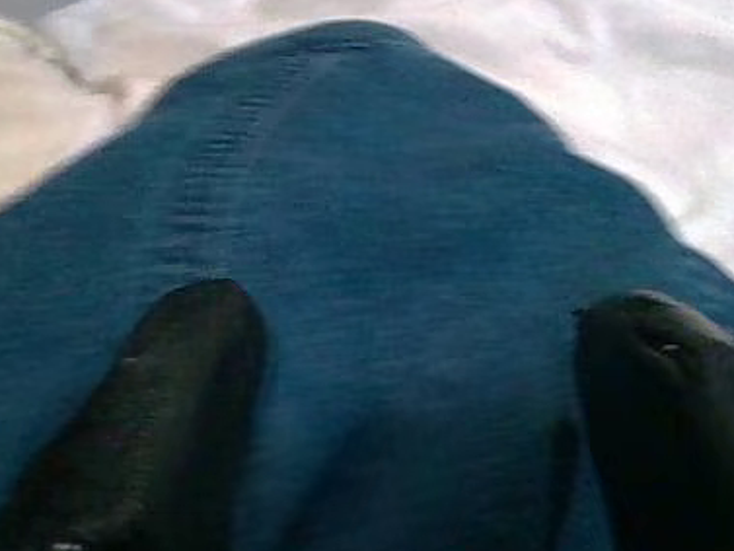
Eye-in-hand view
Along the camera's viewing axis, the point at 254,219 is 12.9 centimetres out.
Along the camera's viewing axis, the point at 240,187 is 13.4 centimetres out.
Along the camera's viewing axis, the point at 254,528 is 9.1 centimetres out.
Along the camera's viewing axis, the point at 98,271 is 12.0 centimetres out.
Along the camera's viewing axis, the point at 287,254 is 12.5 centimetres out.
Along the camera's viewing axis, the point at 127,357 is 7.6 centimetres out.
